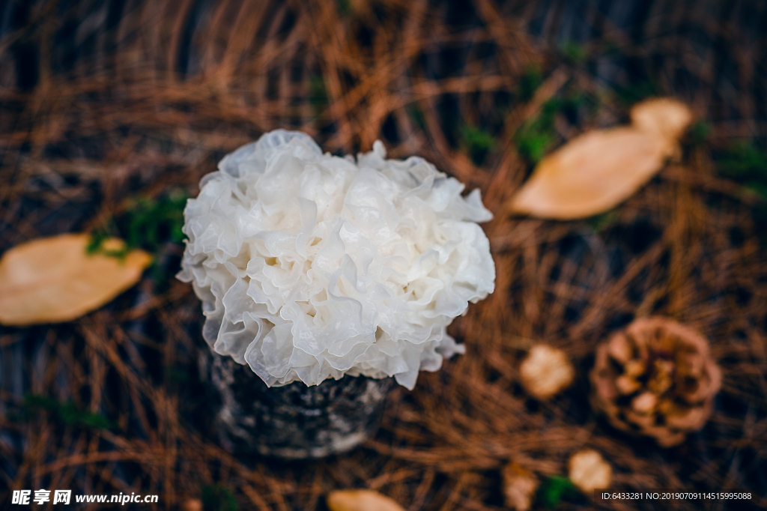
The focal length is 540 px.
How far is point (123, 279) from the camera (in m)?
0.237
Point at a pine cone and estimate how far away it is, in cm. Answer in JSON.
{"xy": [655, 380], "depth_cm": 23.4}
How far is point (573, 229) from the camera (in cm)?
27.4
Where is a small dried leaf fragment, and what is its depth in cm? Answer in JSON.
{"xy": [604, 163], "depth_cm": 26.9}
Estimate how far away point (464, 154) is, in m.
0.277
